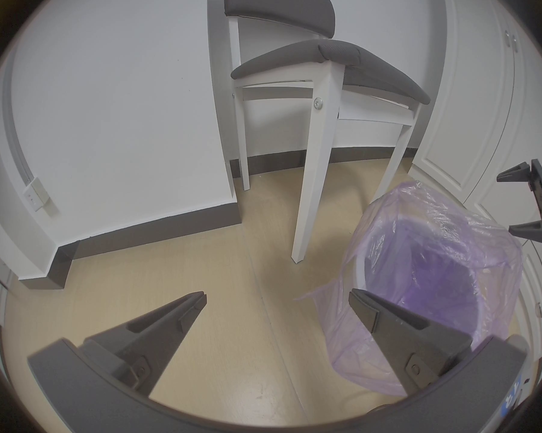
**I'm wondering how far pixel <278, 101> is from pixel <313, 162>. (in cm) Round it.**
50

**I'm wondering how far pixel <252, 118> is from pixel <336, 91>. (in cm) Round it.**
50

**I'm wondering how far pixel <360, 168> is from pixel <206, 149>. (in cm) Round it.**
81

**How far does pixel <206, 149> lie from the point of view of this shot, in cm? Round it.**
33

